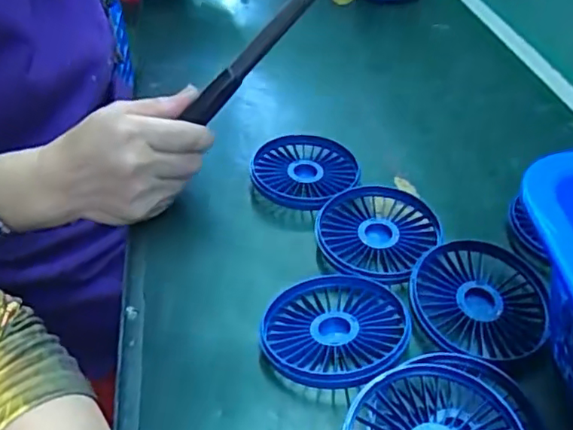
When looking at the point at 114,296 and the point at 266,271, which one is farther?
the point at 114,296

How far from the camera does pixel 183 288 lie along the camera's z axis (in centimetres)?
38.9

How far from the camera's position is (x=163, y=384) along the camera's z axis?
0.335 metres

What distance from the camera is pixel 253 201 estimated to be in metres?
0.453

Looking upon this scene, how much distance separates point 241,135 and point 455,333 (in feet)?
0.900

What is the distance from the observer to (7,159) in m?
0.411

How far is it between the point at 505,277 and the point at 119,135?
10.86 inches

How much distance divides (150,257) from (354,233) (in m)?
0.148

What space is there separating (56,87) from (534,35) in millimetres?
969

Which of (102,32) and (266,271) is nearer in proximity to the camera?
(266,271)

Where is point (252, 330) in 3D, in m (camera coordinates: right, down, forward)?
(-0.021, 0.072, 0.355)

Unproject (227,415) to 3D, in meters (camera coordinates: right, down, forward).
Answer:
(-0.033, 0.112, 0.319)

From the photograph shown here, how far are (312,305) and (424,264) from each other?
78mm

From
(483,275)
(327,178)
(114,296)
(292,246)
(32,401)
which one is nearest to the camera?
(32,401)

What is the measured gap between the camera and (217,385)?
33.1 centimetres

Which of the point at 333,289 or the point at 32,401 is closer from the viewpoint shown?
the point at 32,401

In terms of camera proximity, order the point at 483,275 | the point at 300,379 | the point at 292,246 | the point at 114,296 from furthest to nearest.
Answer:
the point at 114,296, the point at 292,246, the point at 483,275, the point at 300,379

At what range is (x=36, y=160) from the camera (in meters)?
0.410

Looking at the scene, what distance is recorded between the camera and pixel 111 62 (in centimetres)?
58.2

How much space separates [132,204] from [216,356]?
13.0 centimetres

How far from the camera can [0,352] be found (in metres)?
0.277

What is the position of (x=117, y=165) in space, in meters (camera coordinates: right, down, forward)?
(-0.116, -0.034, 0.396)

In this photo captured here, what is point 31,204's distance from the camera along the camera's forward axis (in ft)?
1.374
